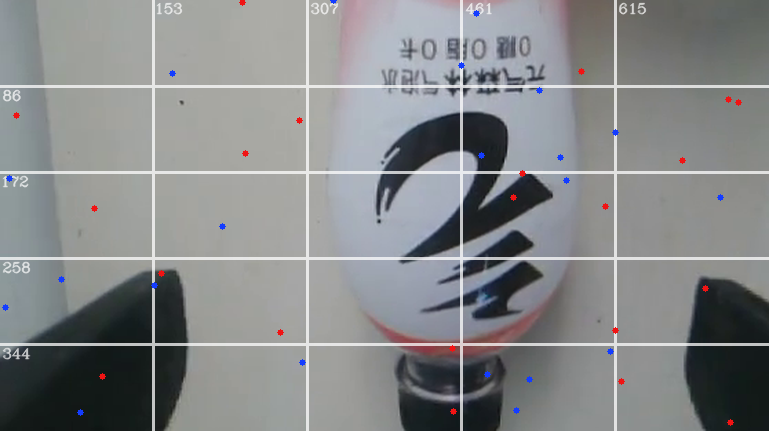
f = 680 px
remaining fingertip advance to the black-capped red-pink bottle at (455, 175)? The black-capped red-pink bottle at (455, 175) is 3.6 centimeters ahead.
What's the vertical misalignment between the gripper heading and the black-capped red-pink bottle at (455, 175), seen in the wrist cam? Go 1.3 centimeters up.
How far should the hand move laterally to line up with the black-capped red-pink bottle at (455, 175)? 0.2 centimeters to the right, more or less.
